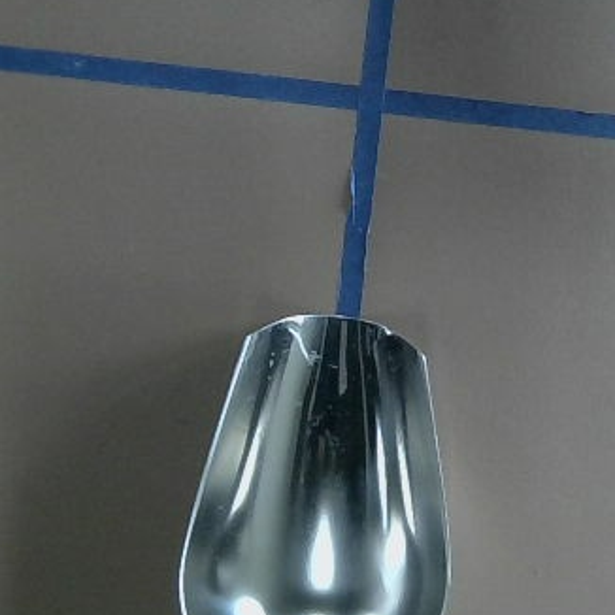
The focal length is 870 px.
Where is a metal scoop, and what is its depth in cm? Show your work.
Location: (317, 544)
Endpoints: (187, 535), (443, 599)
Apparent size = sqrt((443 - 187)**2 + (599 - 535)**2) = 264 px
Real size ~ 9.7 cm
Distance from the camera = focal length * real size / apparent size = 870 * 9.7 / 264 = 32.0 cm
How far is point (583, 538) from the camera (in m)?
0.36
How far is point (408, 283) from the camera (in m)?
0.36
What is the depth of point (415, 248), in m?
0.36
